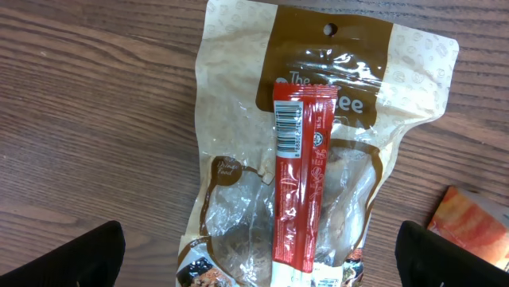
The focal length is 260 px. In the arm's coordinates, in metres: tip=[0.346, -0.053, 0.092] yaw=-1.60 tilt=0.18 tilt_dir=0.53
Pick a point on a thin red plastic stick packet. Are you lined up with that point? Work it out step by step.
Thin red plastic stick packet: at (305, 102)
Spot straight below the gripper: (265, 164)
Error right in the picture ≈ 0.022 m
Error up in the picture ≈ 0.041 m
Picture right, in the arm's axes = (cos(yaw), sin(yaw)) = (cos(-1.60), sin(-1.60)) = (-0.029, -1.000)
Picture up, in the arm's axes = (-sin(yaw), cos(yaw)) = (1.000, -0.029)
Move = error right × picture right + error up × picture up = 0.022 × (-0.029, -1.000) + 0.041 × (1.000, -0.029) = (0.040, -0.023) m
Target = tip + move = (0.346, -0.053) + (0.040, -0.023) = (0.386, -0.076) m
Length of the move = √(0.040² + (-0.023)²) = 0.046 m
Lined up (within 0.02 m)? 0.046 ≥ 0.02, so no
